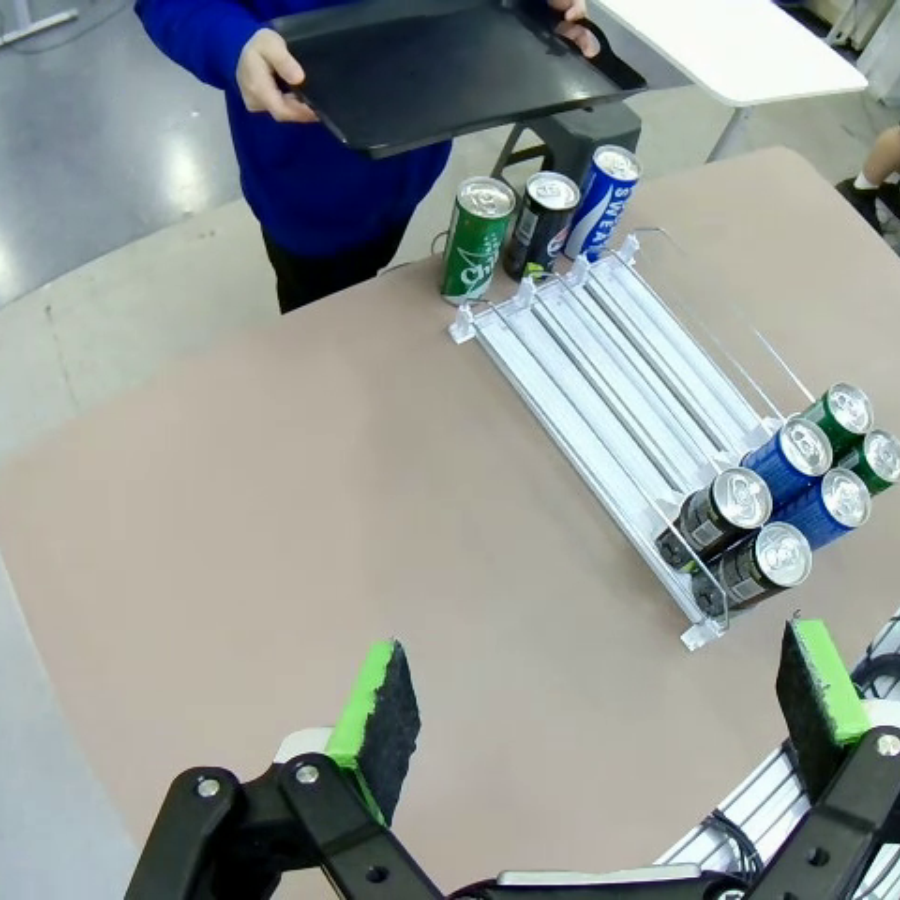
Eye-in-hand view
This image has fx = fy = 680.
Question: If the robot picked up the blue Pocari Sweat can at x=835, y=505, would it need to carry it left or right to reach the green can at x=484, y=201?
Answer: left

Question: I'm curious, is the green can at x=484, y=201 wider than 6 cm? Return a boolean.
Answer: false

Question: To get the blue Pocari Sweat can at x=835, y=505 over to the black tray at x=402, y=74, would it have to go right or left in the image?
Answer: left

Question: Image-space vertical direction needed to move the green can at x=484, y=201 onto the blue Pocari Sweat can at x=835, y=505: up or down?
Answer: down

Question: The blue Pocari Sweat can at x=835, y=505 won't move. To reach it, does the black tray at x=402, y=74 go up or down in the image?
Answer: down

